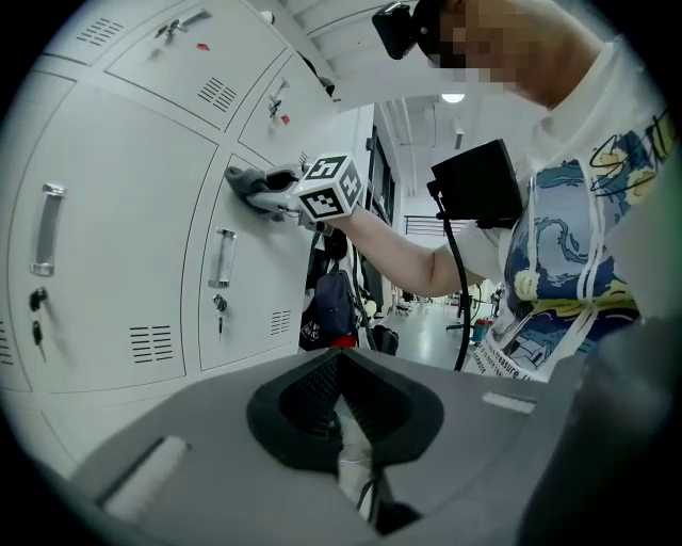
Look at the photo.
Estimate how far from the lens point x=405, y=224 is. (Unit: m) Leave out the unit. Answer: 5.160
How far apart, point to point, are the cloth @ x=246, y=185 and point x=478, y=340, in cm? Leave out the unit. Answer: 310.0
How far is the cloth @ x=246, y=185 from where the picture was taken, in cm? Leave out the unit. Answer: 23.1
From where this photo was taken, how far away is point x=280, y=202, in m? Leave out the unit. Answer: 0.245
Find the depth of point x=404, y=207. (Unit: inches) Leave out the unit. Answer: 203.5
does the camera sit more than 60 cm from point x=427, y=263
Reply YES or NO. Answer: NO
